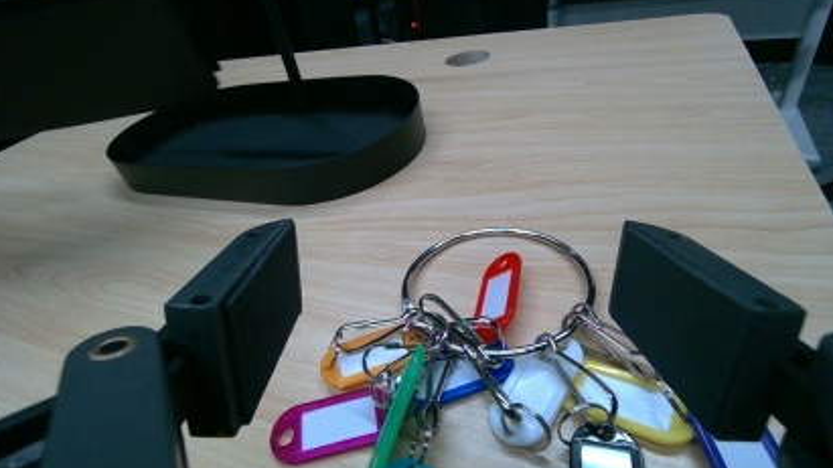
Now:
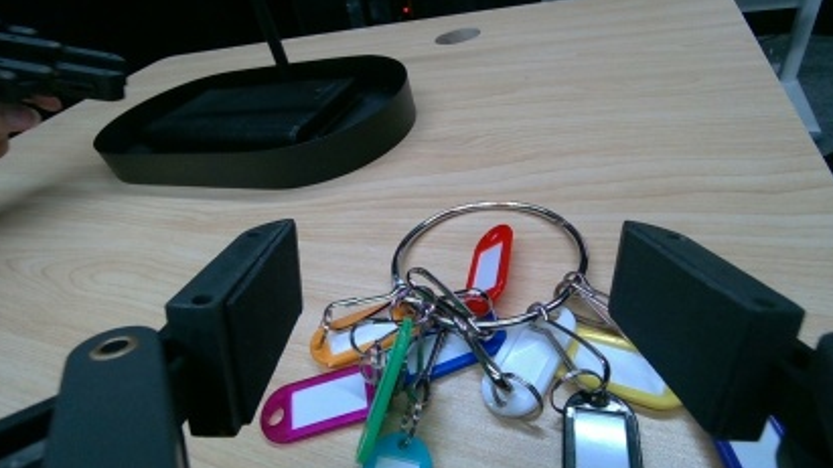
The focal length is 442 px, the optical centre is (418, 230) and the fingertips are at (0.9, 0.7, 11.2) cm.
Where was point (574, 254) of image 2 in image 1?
[582, 285]
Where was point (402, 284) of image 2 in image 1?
[412, 308]
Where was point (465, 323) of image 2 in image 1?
[474, 350]
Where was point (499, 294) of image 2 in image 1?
[508, 323]
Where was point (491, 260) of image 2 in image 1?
[500, 287]
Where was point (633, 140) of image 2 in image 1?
[640, 172]
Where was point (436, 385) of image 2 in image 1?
[445, 412]
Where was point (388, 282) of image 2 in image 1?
[398, 305]
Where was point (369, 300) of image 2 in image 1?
[381, 323]
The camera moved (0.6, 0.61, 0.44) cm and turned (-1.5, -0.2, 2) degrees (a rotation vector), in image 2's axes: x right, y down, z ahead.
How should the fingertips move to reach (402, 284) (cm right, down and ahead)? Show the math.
Same point in image 1: (412, 308)
Lens distortion: small
Without the rotation = (412, 308) rotated by (1.5, 0.2, -2) degrees = (416, 296)
Parallax in x = 416 - 402 = 14 px
Pixels from centre = 416 - 418 = -2 px
Depth = (focal length * move right - pixels from centre * move ahead) / parallax = (442 * 0.6 - (-2) * 0.44) / 14 = (265.2 - (-0.88)) / 14 = 266.08 / 14 = 19.0 cm
Right of the camera = (x - centre x) * depth / focal length = (402 - 418) * 19.0 / 442 = -0.7 cm
Down from the camera = (y - centre y) * depth / focal length = (284 - 230) * 19.0 / 442 = 2.3 cm
From the fingertips = (right, down, depth) - fingertips = (-0.7, 2.3, 19.0) - (0.9, 0.7, 11.2) = (-1.6, 1.6, 7.8) cm
Between the fingers? no
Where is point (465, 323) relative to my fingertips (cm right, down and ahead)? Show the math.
Same point in image 1: (474, 350)
Lens distortion: small
Without the rotation = (474, 350) rotated by (1.5, 0.2, -2) degrees = (479, 336)
Parallax in x = 479 - 465 = 14 px
Pixels from centre = 479 - 418 = 61 px
Depth = (focal length * move right - pixels from centre * move ahead) / parallax = (442 * 0.6 - 61 * 0.44) / 14 = (265.2 - 26.84) / 14 = 238.36 / 14 = 17.0 cm
Right of the camera = (x - centre x) * depth / focal length = (465 - 418) * 17.0 / 442 = 1.8 cm
Down from the camera = (y - centre y) * depth / focal length = (323 - 230) * 17.0 / 442 = 3.6 cm
From the fingertips = (right, down, depth) - fingertips = (1.8, 3.6, 17.0) - (0.9, 0.7, 11.2) = (0.9, 2.9, 5.8) cm
Between the fingers? no
